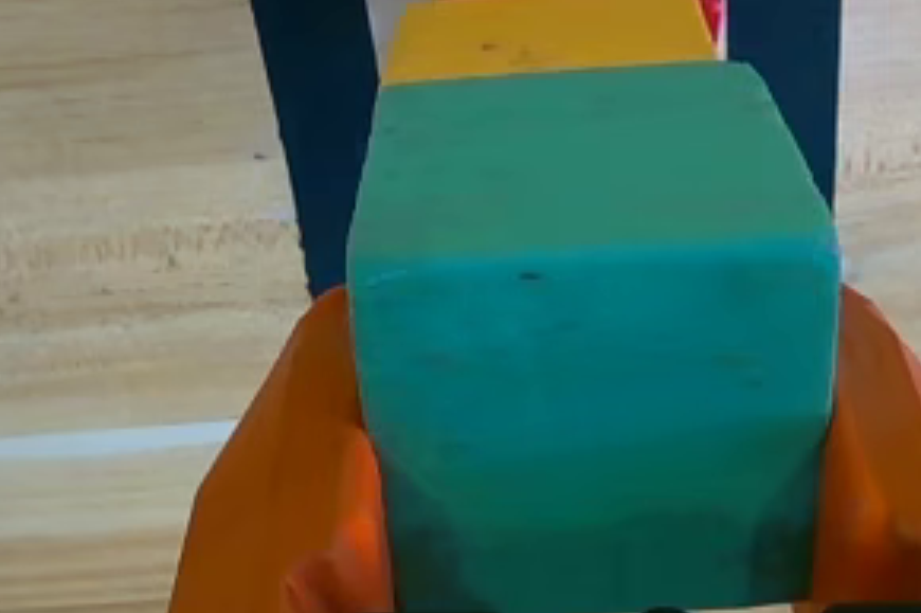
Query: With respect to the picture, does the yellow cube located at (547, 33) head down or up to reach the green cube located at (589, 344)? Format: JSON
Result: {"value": "down"}
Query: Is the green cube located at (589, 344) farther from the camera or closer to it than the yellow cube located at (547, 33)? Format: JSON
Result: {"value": "closer"}
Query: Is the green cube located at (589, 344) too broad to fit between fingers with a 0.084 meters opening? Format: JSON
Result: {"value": false}
